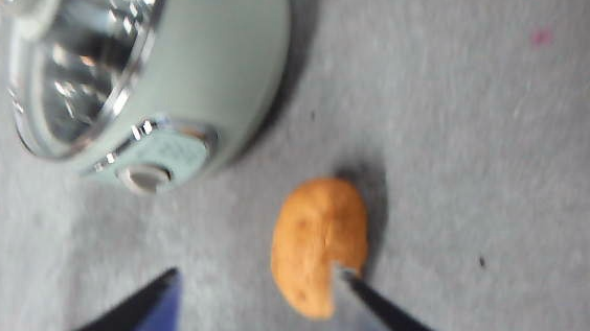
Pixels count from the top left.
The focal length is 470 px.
**Longest visible extent of the potato?**
Along its longest axis, the potato measures 3.7 inches.

**How wide is the potato, for grasping purposes?**
Edge to edge, the potato spans 2.5 inches.

**How far away does the potato sit from the point where this was shot?**
Along the camera's viewing axis, the potato is 11.7 inches out.

